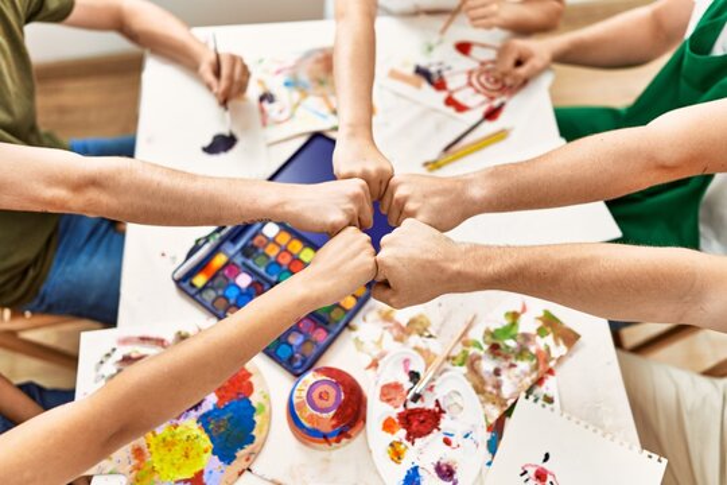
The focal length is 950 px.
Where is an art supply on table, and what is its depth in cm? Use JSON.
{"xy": [273, 264], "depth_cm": 156.8}
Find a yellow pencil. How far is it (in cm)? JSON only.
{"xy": [467, 150], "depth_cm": 168.9}
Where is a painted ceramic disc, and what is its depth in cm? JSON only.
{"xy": [326, 408], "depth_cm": 145.8}
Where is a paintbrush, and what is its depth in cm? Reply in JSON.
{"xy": [220, 73], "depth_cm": 172.8}
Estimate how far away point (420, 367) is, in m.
1.505
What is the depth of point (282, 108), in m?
1.736
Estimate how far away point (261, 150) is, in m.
1.691
